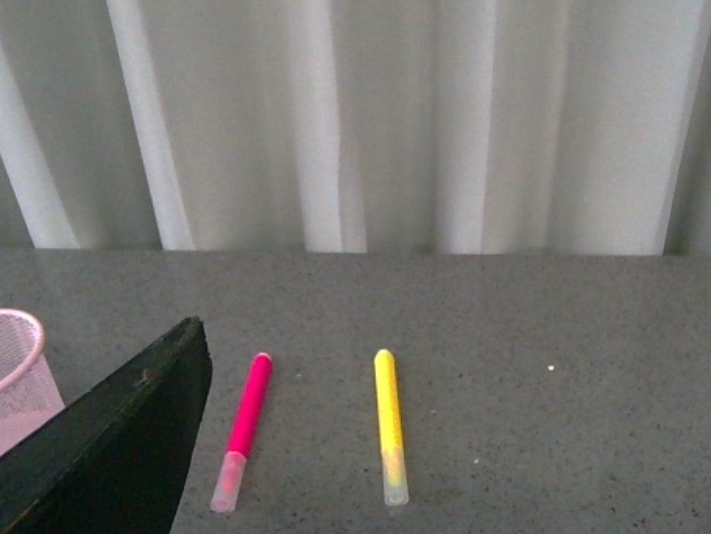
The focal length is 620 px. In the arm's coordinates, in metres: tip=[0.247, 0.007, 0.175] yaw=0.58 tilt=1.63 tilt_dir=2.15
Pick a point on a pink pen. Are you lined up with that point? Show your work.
Pink pen: at (240, 441)
Spot straight below the gripper: below the image
Gap right in the image ≈ -0.128 m
Gap up in the image ≈ 0.226 m
Image right, in the arm's axes = (cos(yaw), sin(yaw)) = (cos(0.58), sin(0.58)) = (0.836, 0.548)
Image up, in the arm's axes = (-sin(yaw), cos(yaw)) = (-0.548, 0.836)
Move = gap right × image right + gap up × image up = -0.128 × (0.836, 0.548) + 0.226 × (-0.548, 0.836) = (-0.231, 0.119) m
New position = tip + move = (0.247, 0.007) + (-0.231, 0.119) = (0.016, 0.126) m
Length of the move = √((-0.231)² + 0.119²) = 0.260 m
Lined up (within 0.02 m)? 0.260 ≥ 0.02, so no
